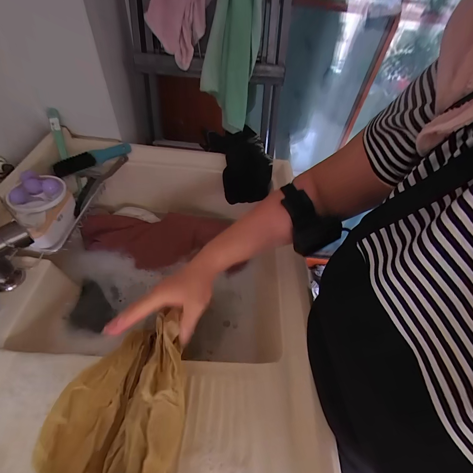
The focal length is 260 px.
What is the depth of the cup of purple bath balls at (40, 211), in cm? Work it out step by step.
Edges: (24, 172), (61, 240)
Actual size ~ 14.4 cm
Apparent size = sqrt((61 - 24)**2 + (240 - 172)**2) = 77 px
Depth = focal length * actual size / apparent size = 260 * 14.4 / 77 = 48.6 cm
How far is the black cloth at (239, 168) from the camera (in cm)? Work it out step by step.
Edges: (226, 131), (257, 201)
Actual size ~ 20.4 cm
Apparent size = sqrt((257 - 226)**2 + (201 - 131)**2) = 77 px
Depth = focal length * actual size / apparent size = 260 * 20.4 / 77 = 68.9 cm
